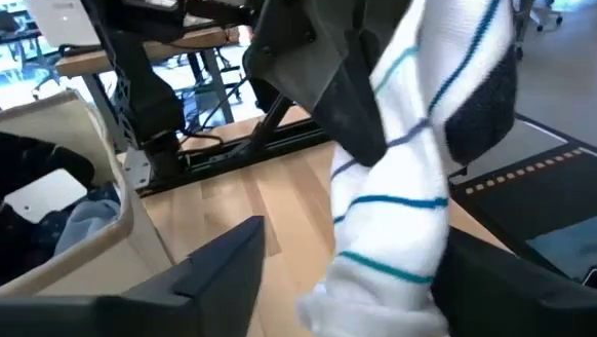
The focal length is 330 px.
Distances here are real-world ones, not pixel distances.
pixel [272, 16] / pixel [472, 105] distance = 3.3in.
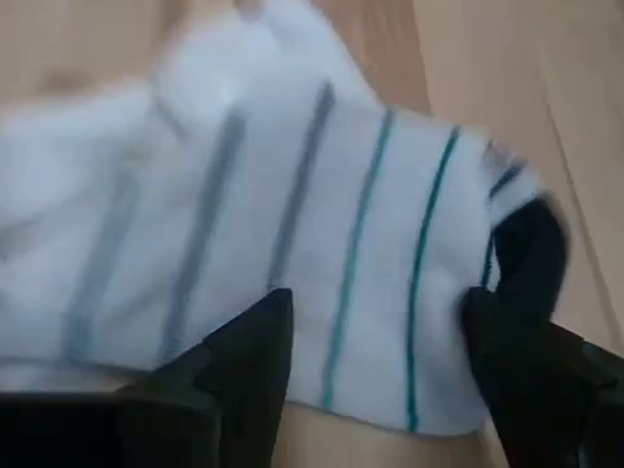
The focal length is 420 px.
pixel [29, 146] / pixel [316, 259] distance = 3.4in.
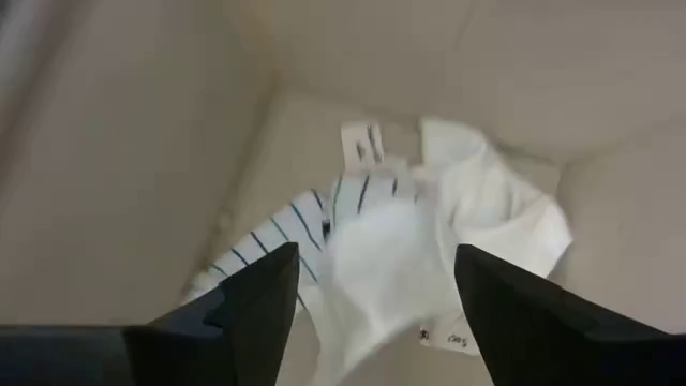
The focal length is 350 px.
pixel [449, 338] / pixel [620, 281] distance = 5.1in.
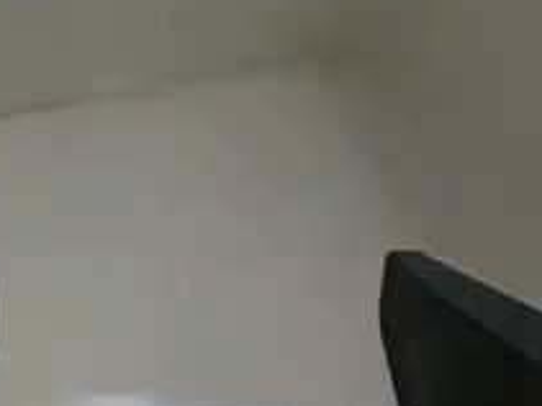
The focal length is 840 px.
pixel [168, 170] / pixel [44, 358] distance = 4.4in.
